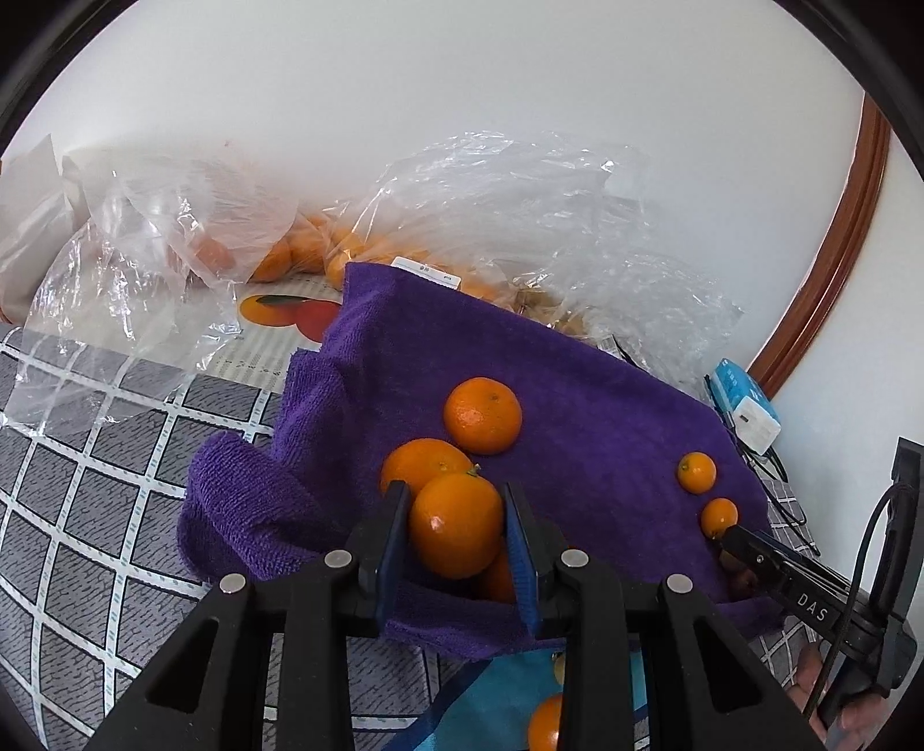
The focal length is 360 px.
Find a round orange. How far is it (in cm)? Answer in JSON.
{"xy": [483, 415], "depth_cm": 17.1}
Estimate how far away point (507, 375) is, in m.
0.246
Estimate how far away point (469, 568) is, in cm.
10.2
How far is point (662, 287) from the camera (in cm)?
31.0
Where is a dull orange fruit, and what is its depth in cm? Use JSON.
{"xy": [421, 460], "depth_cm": 13.3}
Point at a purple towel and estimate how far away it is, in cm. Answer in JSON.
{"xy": [604, 437], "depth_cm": 24.0}
